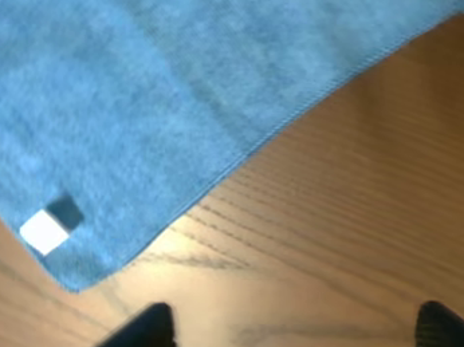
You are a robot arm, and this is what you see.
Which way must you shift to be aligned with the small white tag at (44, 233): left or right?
Left
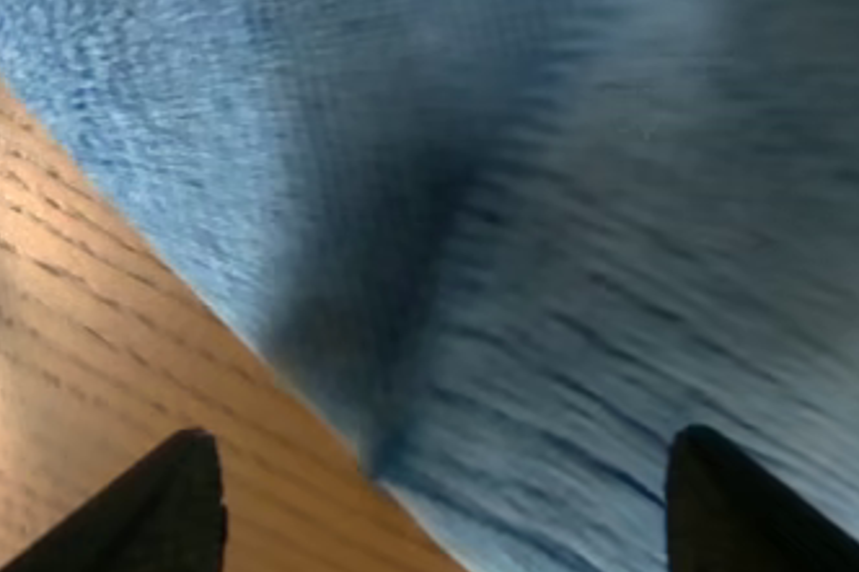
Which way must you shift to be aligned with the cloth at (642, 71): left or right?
Right
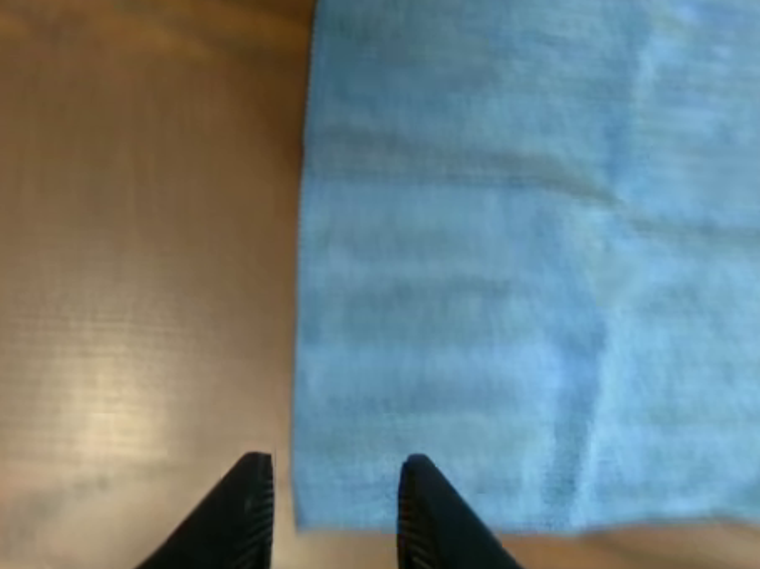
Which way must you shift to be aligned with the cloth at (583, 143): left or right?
Right
